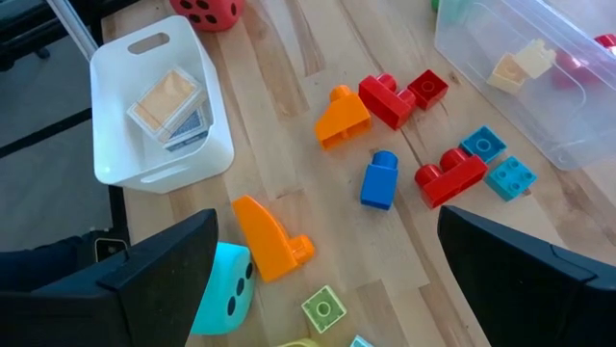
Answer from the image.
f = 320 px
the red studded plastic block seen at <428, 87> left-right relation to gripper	Right
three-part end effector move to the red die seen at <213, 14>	Left: 14.2 centimeters, up: 11.0 centimeters and forward: 38.8 centimeters
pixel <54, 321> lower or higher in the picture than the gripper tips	Lower
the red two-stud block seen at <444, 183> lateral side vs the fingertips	Right
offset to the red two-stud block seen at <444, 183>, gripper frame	Right: 12.4 centimeters, down: 6.2 centimeters and forward: 18.9 centimeters
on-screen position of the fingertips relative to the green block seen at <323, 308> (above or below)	Above
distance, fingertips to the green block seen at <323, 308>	23.1 centimeters
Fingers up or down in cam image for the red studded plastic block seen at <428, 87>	Up
